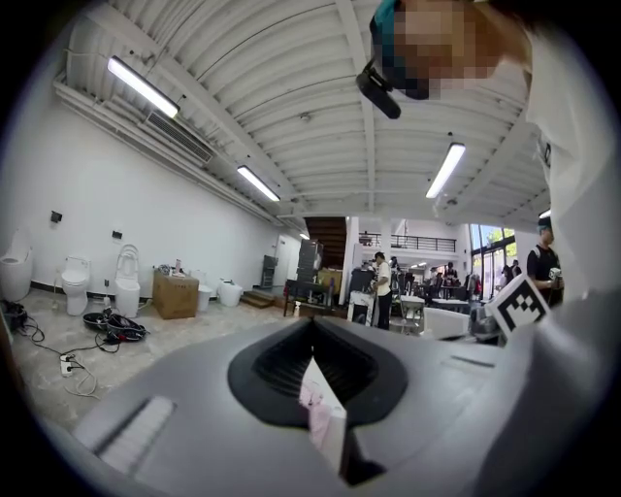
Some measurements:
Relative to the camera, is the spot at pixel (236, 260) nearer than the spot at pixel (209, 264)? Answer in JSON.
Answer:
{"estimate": false}
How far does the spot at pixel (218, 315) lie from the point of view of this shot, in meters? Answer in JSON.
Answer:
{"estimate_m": 2.24}
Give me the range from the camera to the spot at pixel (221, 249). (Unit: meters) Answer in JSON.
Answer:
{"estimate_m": 3.18}
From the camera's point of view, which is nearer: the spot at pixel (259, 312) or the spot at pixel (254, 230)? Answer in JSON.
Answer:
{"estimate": "spot at pixel (259, 312)"}
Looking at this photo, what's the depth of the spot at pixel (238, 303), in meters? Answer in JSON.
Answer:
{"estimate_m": 3.24}
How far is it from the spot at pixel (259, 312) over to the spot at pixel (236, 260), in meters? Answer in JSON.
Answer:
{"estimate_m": 1.52}
